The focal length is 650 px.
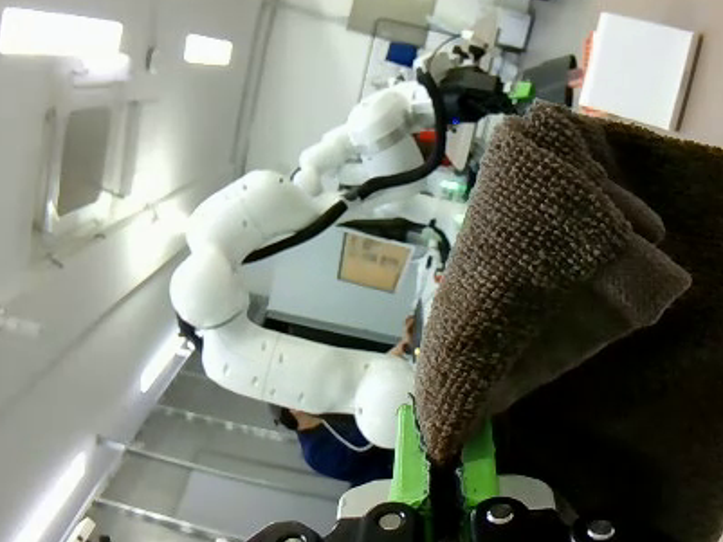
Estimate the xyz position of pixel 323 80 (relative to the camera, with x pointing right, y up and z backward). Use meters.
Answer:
(-0.380, 1.821, -6.120)

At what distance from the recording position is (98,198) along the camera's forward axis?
10.957ft

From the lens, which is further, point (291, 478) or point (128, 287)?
point (291, 478)

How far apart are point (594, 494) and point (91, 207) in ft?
11.507

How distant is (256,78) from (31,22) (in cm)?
385.5

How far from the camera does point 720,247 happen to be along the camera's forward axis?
132mm

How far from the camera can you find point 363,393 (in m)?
0.970

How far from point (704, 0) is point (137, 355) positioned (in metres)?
4.310

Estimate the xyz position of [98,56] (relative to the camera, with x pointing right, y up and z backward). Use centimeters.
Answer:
(-131.2, 103.5, -295.0)

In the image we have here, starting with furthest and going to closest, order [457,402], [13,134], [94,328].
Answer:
1. [94,328]
2. [13,134]
3. [457,402]

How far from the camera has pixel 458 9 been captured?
6.002 metres

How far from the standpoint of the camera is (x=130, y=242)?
391.9 centimetres

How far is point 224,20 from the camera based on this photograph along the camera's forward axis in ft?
15.513

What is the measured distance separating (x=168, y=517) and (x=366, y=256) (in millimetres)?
2020

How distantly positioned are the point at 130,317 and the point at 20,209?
1.670 meters

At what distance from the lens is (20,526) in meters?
2.837

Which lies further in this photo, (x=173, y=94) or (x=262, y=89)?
(x=262, y=89)

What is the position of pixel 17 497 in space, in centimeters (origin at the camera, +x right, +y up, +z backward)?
(-170.7, -111.5, -280.5)

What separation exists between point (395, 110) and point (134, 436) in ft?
13.373

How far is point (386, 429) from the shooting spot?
3.140 ft

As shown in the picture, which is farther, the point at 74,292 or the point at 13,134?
the point at 74,292

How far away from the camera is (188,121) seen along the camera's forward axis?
4515mm

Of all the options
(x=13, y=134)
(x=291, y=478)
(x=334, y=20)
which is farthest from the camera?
(x=334, y=20)
